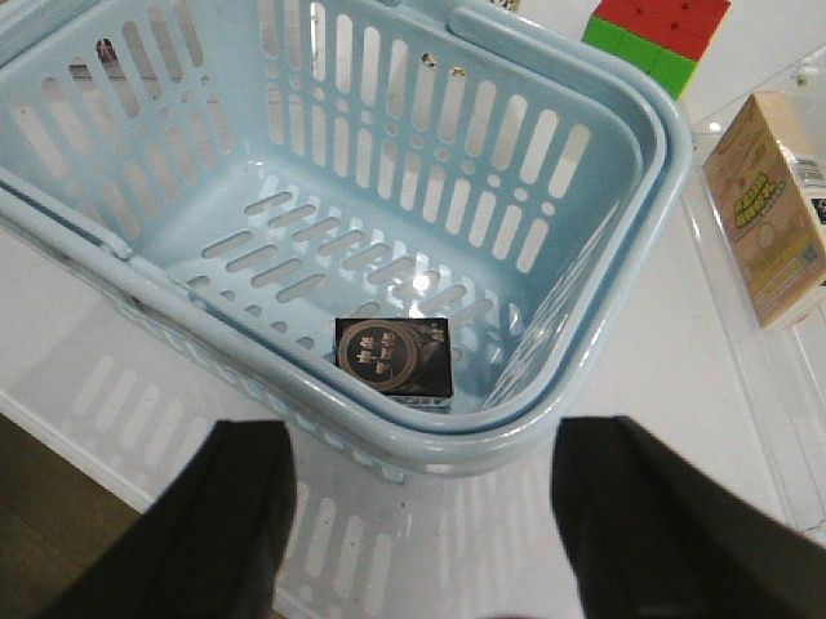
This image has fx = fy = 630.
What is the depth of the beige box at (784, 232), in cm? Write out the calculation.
Physical span ≈ 15.7 cm
Edges: (738, 113), (813, 307)
Apparent span = √((813 − 738)² + (307 − 113)²) = 208 px
Distance from the camera = focal length × physical span ÷ apparent span = 630 × 15.7 ÷ 208 = 47.6 cm
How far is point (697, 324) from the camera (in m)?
0.464
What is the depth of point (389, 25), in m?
0.355
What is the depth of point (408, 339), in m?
0.389
